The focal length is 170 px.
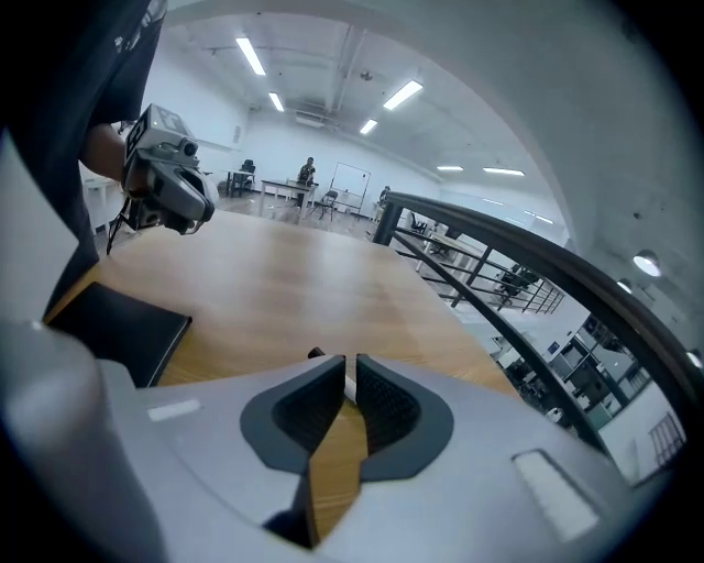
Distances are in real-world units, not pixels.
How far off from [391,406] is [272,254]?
1.212 feet

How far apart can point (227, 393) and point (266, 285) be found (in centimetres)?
24.1

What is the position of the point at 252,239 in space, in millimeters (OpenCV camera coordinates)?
(-263, -93, 396)

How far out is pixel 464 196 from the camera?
15.150 feet

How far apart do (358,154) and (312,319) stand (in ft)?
21.192

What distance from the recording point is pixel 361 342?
0.731 feet

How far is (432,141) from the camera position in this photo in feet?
12.984

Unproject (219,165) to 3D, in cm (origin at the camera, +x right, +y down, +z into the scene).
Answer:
(-394.5, -323.6, 362.3)

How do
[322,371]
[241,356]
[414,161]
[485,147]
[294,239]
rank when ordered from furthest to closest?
[414,161] → [485,147] → [294,239] → [241,356] → [322,371]

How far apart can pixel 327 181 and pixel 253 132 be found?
10.710ft

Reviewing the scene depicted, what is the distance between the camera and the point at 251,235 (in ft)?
1.342

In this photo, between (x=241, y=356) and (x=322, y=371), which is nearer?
(x=322, y=371)

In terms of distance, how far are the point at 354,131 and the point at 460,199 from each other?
14.064ft

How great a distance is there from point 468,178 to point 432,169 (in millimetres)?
1468

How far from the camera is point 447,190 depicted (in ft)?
17.224

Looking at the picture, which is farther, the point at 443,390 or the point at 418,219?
the point at 418,219

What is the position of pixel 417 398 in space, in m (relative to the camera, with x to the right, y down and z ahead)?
(0.029, 0.055, 0.061)

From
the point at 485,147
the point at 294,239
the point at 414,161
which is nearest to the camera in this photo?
the point at 294,239

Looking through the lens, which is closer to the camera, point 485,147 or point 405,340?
point 405,340

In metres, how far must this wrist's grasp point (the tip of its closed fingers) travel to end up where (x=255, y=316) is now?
0.157

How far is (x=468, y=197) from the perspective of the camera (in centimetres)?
452.5

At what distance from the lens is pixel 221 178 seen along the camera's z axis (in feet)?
12.812

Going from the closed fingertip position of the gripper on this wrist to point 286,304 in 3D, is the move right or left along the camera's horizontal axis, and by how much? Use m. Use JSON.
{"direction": "left", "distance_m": 0.094}

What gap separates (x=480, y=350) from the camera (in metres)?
0.272

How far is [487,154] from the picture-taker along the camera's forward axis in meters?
3.121

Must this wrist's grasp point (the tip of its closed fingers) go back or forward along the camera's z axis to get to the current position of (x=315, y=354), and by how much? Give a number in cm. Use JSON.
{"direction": "forward", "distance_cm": 6.6}

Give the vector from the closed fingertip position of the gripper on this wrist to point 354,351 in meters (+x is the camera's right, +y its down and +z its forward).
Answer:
(0.010, 0.048, 0.100)
